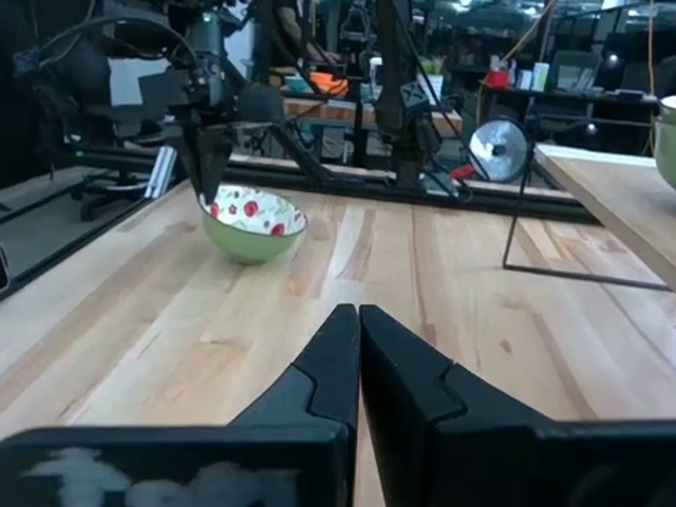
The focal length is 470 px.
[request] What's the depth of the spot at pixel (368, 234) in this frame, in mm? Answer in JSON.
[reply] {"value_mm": 623}
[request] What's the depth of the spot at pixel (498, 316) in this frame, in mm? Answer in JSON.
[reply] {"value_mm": 462}
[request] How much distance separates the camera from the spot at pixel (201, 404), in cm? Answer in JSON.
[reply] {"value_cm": 31.9}
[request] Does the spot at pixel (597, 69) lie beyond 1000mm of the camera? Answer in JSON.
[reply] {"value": true}
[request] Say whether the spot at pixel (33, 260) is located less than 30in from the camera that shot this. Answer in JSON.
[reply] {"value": true}
